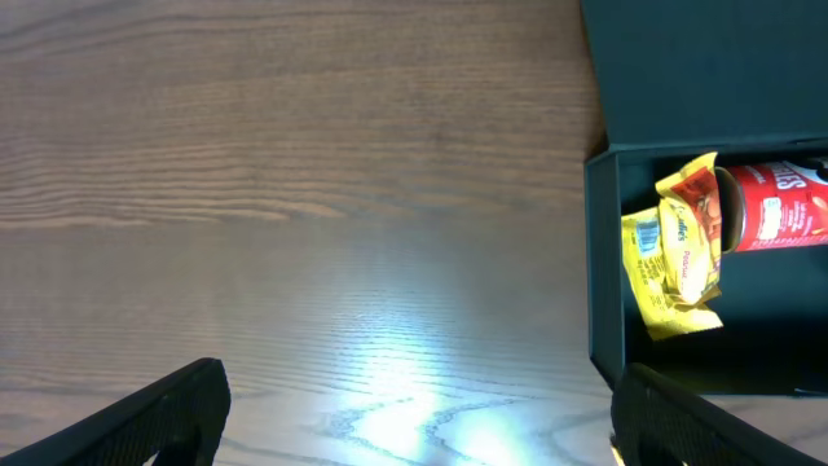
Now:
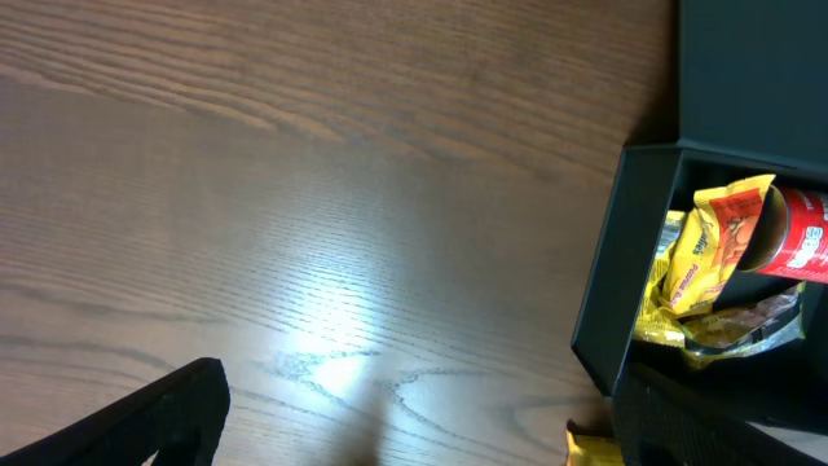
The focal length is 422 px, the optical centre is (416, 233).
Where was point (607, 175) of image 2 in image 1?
[577, 191]
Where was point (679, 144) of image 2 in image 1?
[611, 149]
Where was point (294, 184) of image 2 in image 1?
[310, 260]
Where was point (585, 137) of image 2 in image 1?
[547, 164]
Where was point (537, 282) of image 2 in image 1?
[541, 303]
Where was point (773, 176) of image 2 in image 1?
[714, 154]
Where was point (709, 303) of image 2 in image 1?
[715, 285]
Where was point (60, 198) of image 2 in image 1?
[133, 311]
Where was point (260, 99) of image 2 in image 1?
[272, 197]
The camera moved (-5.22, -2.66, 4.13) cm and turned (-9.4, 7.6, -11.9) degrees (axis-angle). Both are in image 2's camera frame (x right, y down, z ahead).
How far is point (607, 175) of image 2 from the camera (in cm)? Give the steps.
Same point in image 1: (577, 191)
Lens distortion: small
With the camera's turn undone = (577, 191) rotated by (9.4, -7.6, 11.9) degrees = (531, 151)
Parallax in x = 531 - 607 = -76 px
Pixels from centre = 531 - 416 = 115 px
Depth = (focal length * move right - pixels from centre * move ahead) / parallax = (422 * (-5.22) - 115 * 4.13) / (-76) = (-2202.84 - 474.95) / (-76) = -2677.79 / (-76) = 35.2 cm
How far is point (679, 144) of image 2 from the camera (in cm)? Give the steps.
Same point in image 1: (611, 149)
Lens distortion: small
With the camera's turn undone = (611, 149) rotated by (9.4, -7.6, 11.9) degrees = (573, 118)
Parallax in x = 573 - 679 = -106 px
Pixels from centre = 573 - 416 = 157 px
Depth = (focal length * move right - pixels from centre * move ahead) / parallax = (422 * (-5.22) - 157 * 4.13) / (-106) = (-2202.84 - 648.41) / (-106) = -2851.25 / (-106) = 26.9 cm
